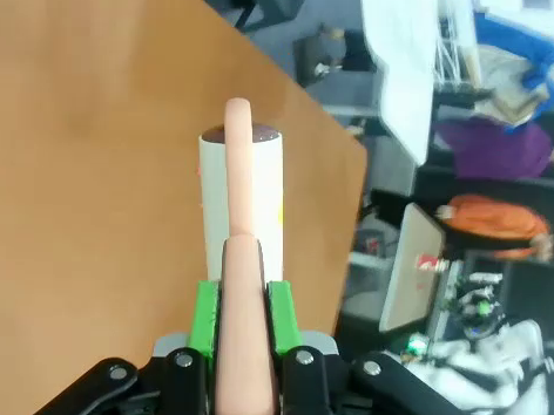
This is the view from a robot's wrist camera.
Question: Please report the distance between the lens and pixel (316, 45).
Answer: It's roughly 2416 millimeters from the lens.

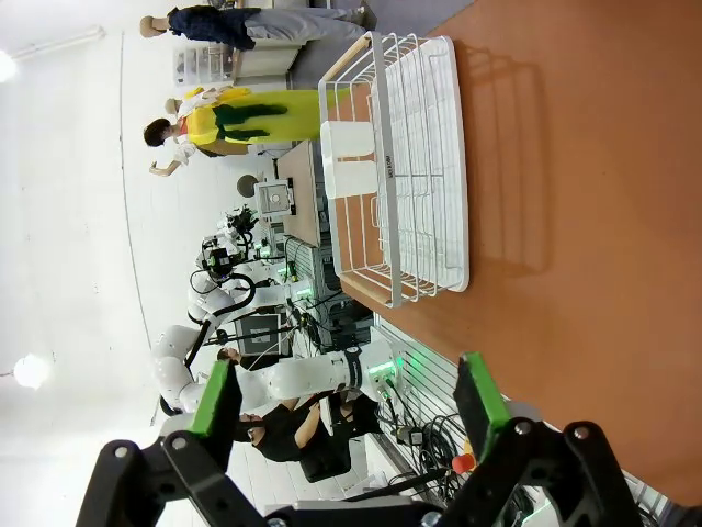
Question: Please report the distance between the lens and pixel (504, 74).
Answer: It's roughly 475 millimeters from the lens.

